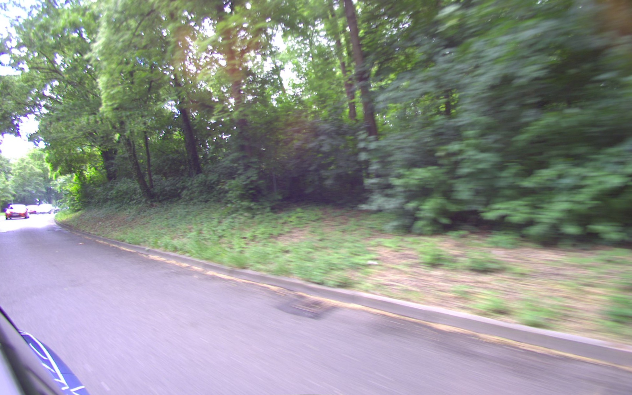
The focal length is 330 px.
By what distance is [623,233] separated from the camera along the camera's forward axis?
177 inches

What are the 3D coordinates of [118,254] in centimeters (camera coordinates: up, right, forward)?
(-157, -531, 905)

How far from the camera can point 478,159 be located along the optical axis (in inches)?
257

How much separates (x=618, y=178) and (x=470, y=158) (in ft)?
7.47

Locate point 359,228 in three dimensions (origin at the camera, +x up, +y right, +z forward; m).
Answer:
(-0.74, 1.16, 7.82)

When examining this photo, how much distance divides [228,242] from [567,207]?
7163 mm

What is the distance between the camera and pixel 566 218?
5131 mm

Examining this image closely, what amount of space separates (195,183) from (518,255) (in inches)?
525

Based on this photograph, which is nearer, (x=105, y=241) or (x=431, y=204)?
(x=431, y=204)

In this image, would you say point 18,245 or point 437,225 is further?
point 18,245

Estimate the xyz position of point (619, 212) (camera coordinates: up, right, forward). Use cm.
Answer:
(-23, 442, 470)

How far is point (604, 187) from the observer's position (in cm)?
481

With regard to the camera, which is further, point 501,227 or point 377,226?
point 377,226

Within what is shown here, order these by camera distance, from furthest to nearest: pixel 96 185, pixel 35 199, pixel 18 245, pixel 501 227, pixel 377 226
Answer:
pixel 35 199 → pixel 96 185 → pixel 18 245 → pixel 377 226 → pixel 501 227

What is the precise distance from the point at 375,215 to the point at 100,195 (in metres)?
22.6

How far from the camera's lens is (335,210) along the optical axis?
421 inches

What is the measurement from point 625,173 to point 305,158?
9759 mm

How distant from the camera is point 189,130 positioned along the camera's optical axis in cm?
1723

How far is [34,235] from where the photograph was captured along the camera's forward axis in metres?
15.4

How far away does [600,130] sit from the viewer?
5.02m

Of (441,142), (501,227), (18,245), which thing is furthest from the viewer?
(18,245)

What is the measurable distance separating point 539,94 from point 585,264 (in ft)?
7.89

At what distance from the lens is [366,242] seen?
693cm
